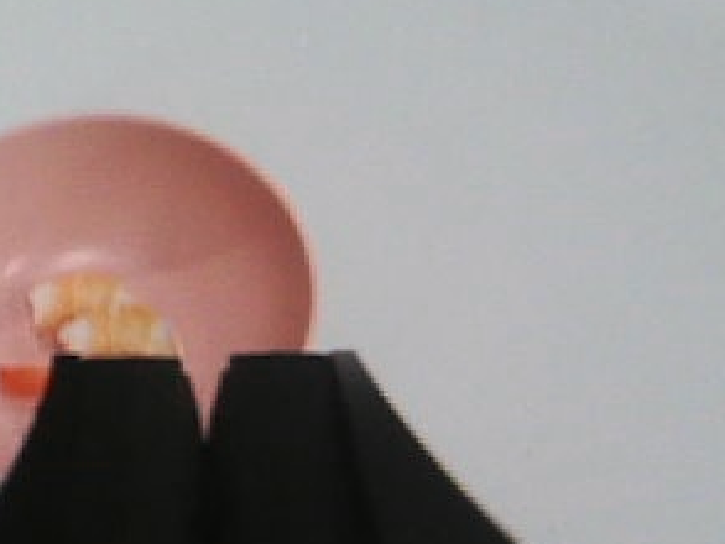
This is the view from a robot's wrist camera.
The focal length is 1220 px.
### What depth does the camera see point (572, 70) at, in cm? No need to be exact.
52 cm.

### what's the real distance point (372, 1) to point (25, 174)
Report lengths in cm. No need to be exact.
19 cm.

### does point (451, 463) exceed 20 cm in distance from the camera
Yep.

### Distance from camera: which is greater, point (372, 1) or point (285, 500)?
Point (372, 1).

### Estimate the camera's range to point (431, 473). Report lengths in cm. No need to be exact.
10 cm.

### What is the depth value of point (60, 424), in cm? No need to be exact.
10 cm.

